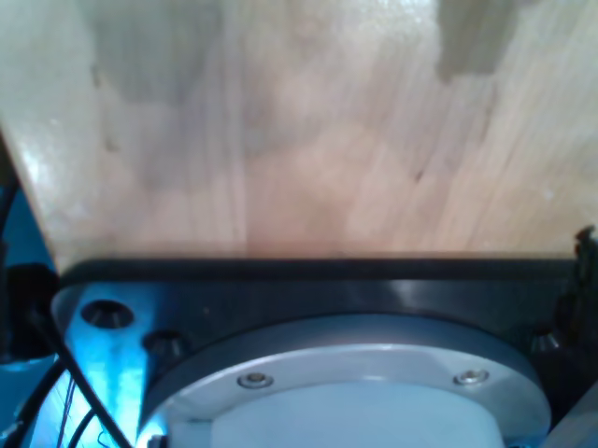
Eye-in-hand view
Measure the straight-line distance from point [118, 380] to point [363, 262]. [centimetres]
7.6cm
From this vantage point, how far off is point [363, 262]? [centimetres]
13.2cm or so.
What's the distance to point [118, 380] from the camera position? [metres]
Somewhere near 0.156m.
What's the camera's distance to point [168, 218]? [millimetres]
About 120mm from the camera.
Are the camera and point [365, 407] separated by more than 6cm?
yep
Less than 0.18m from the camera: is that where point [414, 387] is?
yep
